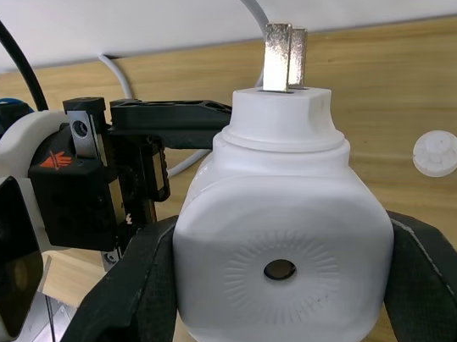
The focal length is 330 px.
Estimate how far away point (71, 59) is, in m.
0.435
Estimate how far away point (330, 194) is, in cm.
7.4
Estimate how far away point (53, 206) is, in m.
0.123
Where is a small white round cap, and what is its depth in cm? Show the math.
Pixel: (437, 152)
Edges: (437, 130), (437, 177)
Apparent size = 177 - 130 = 47 px
True size ~ 3.1 cm
Distance from the camera = focal length * true size / apparent size = 330 * 3.1 / 47 = 21.8 cm
